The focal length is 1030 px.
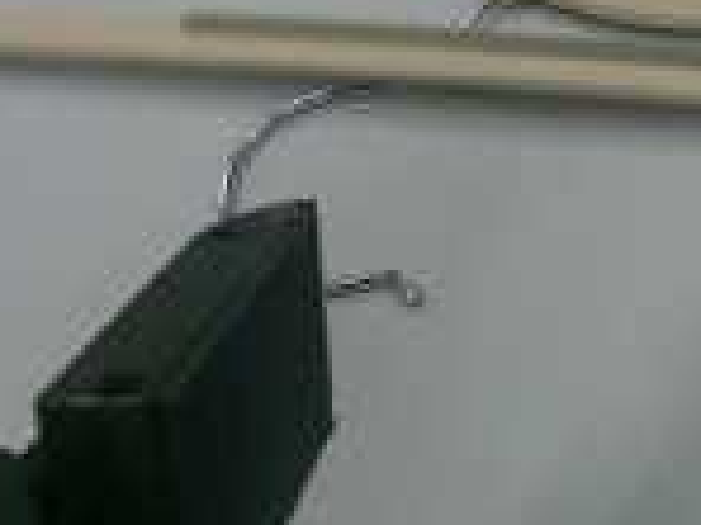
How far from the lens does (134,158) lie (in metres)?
0.221

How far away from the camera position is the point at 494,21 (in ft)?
0.724

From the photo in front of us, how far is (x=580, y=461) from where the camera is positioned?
0.546 ft

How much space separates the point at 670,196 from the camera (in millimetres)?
188

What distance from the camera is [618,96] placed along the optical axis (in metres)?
0.201

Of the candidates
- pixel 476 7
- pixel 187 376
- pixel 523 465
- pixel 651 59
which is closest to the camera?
pixel 187 376

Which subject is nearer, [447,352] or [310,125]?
[447,352]

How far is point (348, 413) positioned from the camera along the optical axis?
181 mm

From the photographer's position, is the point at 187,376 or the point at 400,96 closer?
the point at 187,376

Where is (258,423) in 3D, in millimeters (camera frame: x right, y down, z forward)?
(-7, 13, 87)

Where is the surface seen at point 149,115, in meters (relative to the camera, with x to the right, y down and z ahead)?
(-0.040, -0.031, 0.226)

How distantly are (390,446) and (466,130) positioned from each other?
67 millimetres

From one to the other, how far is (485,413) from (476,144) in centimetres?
5.7

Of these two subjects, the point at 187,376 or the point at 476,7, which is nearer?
the point at 187,376

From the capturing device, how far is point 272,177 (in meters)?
0.210

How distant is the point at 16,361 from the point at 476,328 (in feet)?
0.270

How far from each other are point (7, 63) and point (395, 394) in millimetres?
122

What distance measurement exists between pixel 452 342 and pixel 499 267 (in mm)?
17

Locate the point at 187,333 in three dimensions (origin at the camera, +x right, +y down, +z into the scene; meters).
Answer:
(-0.011, 0.005, 0.080)

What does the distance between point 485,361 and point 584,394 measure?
18 mm

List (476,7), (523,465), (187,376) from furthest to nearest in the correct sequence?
1. (476,7)
2. (523,465)
3. (187,376)

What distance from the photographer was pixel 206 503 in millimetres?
78

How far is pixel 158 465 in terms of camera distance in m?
0.073
